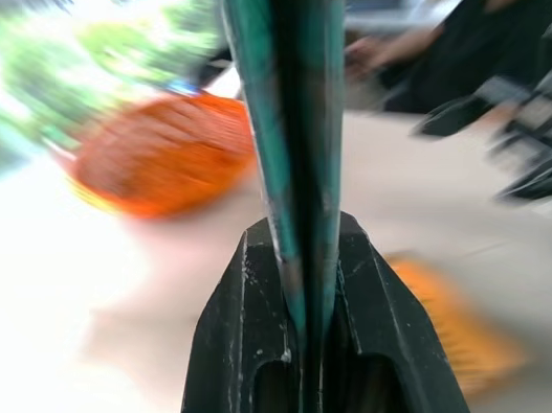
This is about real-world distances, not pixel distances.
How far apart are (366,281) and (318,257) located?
0.010 m

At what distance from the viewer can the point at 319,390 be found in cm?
7.0

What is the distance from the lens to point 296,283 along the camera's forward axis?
2.53 inches

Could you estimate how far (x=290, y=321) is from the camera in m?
0.064

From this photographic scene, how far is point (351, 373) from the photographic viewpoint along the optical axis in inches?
2.34

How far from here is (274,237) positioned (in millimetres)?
63

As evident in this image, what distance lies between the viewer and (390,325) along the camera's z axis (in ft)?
0.200

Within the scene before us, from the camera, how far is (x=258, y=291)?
0.211 feet

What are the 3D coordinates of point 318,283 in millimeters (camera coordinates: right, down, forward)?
(7, 12, 64)

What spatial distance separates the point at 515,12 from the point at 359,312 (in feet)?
3.407

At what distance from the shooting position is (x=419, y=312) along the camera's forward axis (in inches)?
2.53

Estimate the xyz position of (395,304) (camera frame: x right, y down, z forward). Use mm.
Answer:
(18, 15, 64)

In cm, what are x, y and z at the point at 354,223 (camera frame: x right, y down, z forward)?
(1.5, 0.3, 8.0)

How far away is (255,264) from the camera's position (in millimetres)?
69

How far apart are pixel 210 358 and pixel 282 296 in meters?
0.014

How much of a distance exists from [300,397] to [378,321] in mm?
18
